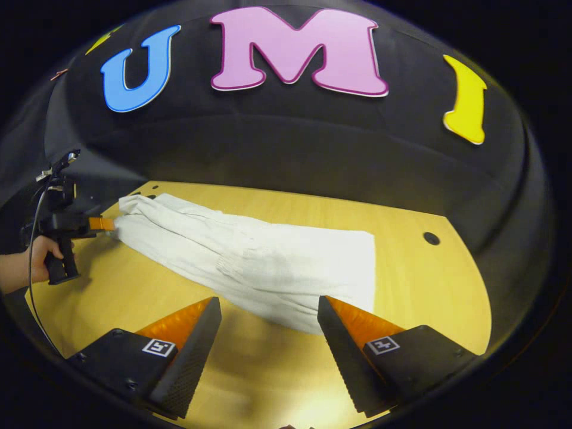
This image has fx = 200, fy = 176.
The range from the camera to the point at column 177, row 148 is 46.6 centimeters.
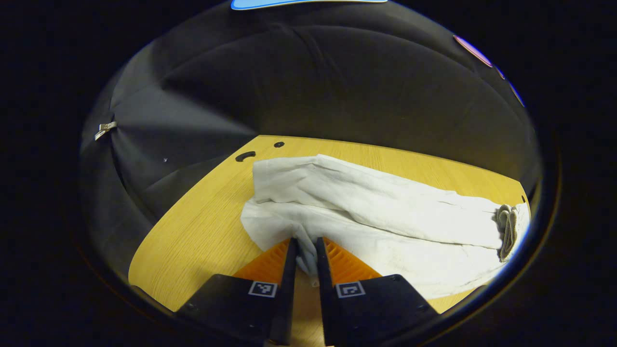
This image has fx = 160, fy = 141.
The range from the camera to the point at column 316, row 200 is 17.5 centimeters.
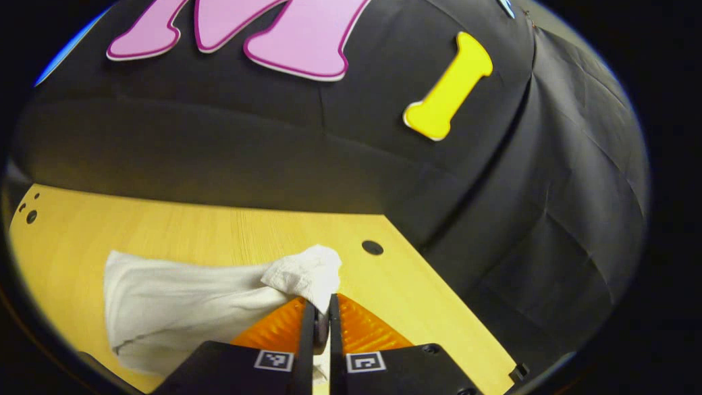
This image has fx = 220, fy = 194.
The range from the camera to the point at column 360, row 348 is 7.2 centimeters.
